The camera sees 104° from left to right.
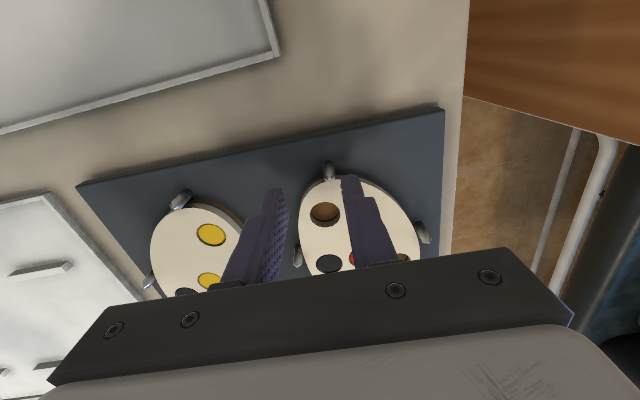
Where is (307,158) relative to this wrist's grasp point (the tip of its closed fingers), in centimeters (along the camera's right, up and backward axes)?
(-0.5, 2.8, -2.9)

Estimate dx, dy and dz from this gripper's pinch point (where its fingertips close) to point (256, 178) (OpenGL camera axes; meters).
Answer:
(-0.044, 0.014, -0.037)

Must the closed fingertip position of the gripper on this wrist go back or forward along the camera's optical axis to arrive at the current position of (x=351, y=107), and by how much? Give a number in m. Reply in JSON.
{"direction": "forward", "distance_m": 0.025}

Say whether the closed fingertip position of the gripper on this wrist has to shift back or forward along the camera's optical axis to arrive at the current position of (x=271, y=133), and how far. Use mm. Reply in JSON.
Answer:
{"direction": "forward", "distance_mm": 34}

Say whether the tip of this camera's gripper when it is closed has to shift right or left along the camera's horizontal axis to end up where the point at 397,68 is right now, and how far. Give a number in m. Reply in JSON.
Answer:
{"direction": "right", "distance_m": 0.055}

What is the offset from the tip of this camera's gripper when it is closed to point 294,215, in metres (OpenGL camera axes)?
(-0.017, -0.015, -0.054)

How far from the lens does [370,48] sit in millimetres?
159

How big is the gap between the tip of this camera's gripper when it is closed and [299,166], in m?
0.041

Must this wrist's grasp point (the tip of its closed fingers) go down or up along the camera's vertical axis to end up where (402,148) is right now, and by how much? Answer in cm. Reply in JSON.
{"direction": "up", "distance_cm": 3.4}

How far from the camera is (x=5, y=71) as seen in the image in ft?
0.524

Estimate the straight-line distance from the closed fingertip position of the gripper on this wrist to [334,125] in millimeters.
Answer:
63

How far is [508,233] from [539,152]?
0.425 m

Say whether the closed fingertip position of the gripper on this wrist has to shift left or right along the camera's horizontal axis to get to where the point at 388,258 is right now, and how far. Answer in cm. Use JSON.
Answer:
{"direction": "right", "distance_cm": 2.7}

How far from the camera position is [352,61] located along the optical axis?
163 mm

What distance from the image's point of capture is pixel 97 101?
166 millimetres

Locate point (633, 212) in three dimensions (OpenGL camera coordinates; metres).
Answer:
(0.632, -0.025, -0.503)

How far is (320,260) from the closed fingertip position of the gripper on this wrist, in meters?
0.082

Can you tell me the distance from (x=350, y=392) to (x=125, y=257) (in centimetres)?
28.6

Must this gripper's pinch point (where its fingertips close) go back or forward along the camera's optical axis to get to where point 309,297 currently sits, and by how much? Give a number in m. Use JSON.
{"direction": "back", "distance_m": 0.092}

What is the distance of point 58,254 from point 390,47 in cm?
33.9
